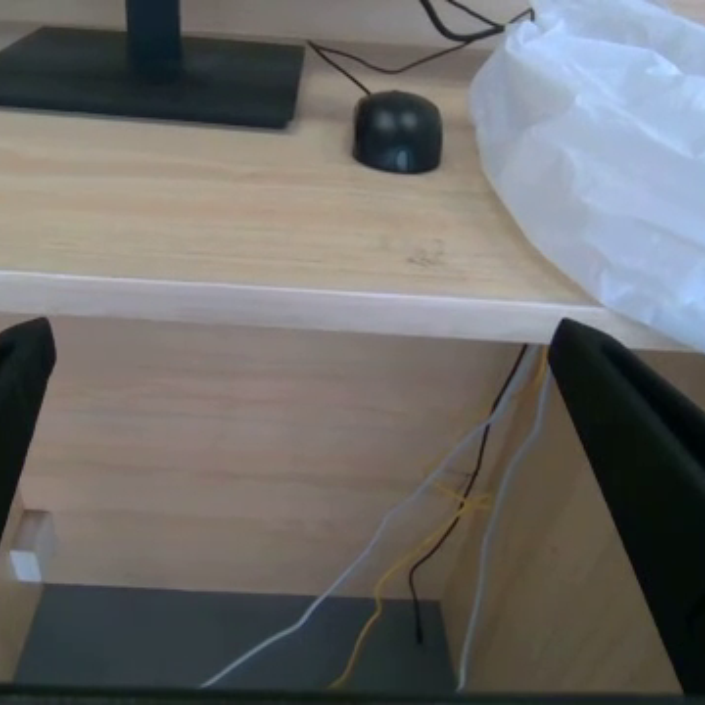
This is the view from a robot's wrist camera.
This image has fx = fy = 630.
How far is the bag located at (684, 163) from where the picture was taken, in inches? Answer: It's about 8.4 in away.
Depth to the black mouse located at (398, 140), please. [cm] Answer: 35.7 cm from the camera.
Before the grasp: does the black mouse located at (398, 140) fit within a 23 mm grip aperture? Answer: no
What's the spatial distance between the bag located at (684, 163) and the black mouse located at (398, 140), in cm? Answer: Straight line: 16.8 cm.
